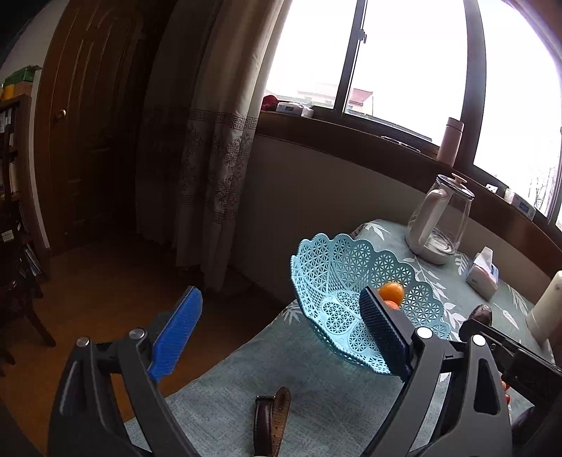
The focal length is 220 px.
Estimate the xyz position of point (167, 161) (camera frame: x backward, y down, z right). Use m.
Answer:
(-1.068, -0.395, -0.634)

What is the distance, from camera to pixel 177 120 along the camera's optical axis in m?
0.961

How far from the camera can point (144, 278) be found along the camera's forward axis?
1084mm

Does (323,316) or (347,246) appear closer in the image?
(323,316)

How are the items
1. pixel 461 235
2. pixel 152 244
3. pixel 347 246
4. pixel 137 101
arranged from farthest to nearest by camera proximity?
pixel 152 244, pixel 137 101, pixel 461 235, pixel 347 246

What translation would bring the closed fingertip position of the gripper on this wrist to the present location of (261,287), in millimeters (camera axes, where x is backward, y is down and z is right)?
(-1001, 271, -93)

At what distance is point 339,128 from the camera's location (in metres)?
0.683

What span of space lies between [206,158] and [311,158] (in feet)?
1.561

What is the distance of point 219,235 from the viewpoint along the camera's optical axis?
0.959m

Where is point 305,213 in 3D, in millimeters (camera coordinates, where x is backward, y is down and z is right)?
(-855, -67, 107)

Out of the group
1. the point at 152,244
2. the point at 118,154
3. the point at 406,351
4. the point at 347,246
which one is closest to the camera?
the point at 406,351

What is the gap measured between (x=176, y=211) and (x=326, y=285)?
0.993m

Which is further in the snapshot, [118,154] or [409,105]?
[118,154]

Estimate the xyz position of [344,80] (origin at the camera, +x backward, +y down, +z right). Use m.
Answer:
(-0.701, -0.615, 0.270)

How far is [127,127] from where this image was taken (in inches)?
41.41

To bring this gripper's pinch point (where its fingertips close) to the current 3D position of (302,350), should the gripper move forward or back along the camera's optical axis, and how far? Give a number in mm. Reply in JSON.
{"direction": "forward", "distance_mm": 65}

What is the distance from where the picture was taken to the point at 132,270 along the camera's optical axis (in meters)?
1.103

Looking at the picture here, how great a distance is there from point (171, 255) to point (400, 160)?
4.544ft

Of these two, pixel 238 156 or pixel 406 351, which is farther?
pixel 238 156

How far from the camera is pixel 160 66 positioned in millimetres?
850

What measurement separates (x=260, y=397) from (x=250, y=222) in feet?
3.026

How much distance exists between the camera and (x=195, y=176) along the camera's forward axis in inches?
36.80

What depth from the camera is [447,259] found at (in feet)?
1.334

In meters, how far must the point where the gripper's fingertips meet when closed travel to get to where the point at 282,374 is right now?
0.105

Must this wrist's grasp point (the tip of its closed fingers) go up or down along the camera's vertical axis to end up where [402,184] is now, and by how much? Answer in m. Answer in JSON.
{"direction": "up", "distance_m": 0.185}

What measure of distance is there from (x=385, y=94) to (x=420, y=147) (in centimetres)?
26.2

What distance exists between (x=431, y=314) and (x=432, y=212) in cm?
22.9
